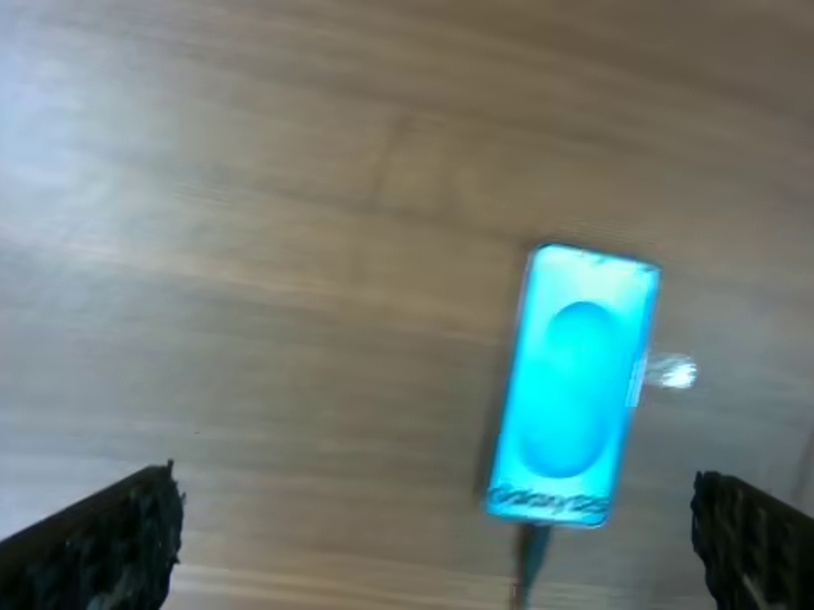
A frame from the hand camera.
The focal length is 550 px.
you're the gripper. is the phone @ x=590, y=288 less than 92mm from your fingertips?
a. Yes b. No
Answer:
b
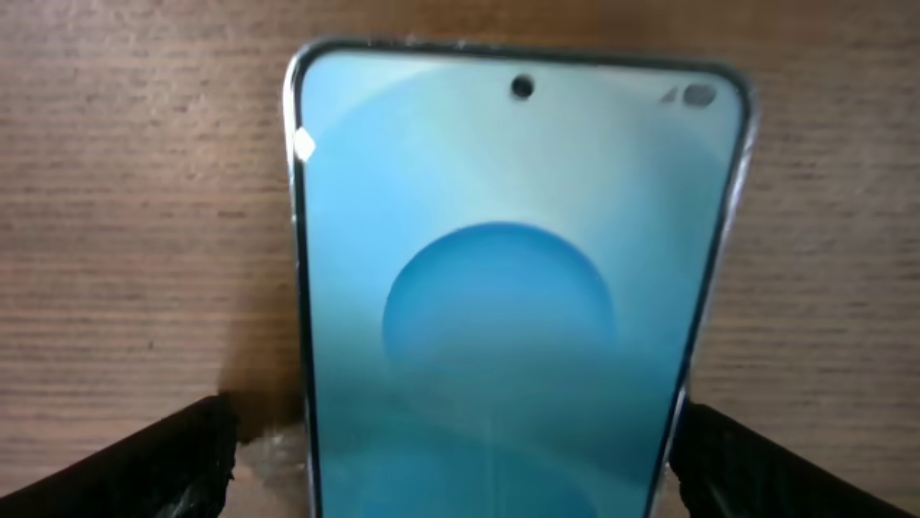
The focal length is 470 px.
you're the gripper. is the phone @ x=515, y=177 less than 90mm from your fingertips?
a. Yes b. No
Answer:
a
